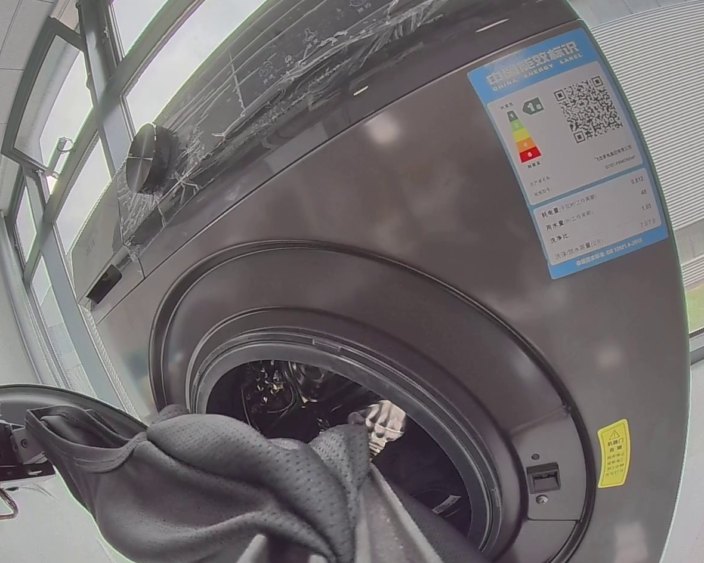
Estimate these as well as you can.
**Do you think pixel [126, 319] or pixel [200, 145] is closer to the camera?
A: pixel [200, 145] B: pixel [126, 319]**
A: pixel [200, 145]

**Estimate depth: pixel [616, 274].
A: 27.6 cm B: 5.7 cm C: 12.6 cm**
C: 12.6 cm

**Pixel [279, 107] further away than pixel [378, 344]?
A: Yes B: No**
B: No

